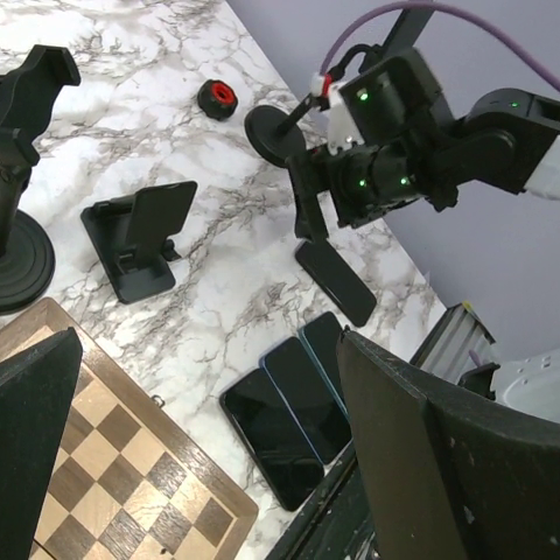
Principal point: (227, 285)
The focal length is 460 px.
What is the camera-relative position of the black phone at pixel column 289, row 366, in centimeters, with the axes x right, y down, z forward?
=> (7.6, 9.8, 55.2)
